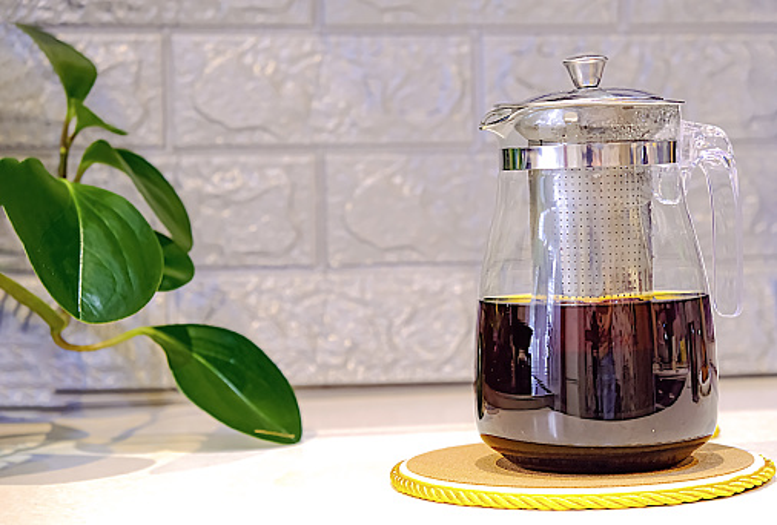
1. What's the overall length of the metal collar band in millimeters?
82 millimetres
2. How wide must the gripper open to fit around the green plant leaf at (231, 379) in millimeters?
47 millimetres
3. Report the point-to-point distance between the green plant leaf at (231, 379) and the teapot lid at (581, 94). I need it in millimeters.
292 millimetres
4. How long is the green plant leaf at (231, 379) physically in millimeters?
104 millimetres
